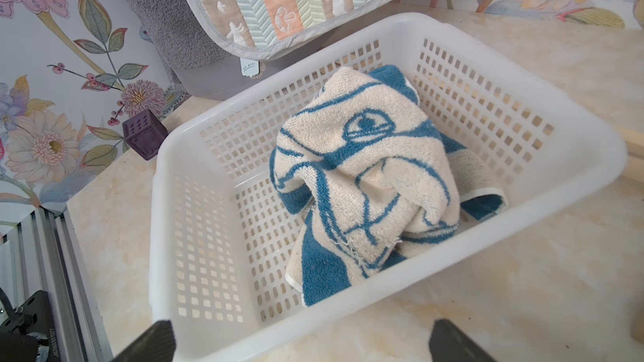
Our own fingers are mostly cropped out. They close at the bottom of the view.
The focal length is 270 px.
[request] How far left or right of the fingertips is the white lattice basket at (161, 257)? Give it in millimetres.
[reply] left by 123 mm
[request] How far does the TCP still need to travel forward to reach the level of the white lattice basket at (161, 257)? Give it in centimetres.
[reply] 11.8 cm
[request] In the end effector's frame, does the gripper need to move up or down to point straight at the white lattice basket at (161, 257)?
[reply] down
